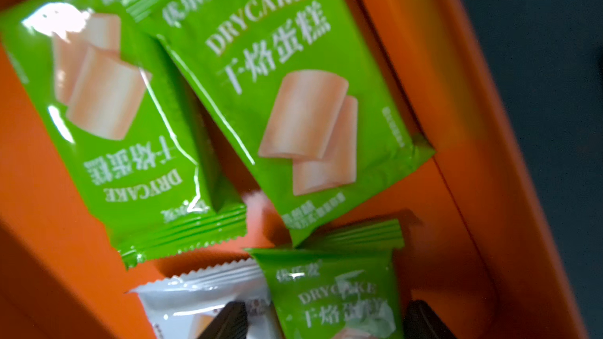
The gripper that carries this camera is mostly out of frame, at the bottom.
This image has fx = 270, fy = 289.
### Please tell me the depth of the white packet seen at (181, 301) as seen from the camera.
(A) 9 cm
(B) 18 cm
(A) 9 cm

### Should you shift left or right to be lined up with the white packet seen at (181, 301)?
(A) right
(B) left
(B) left

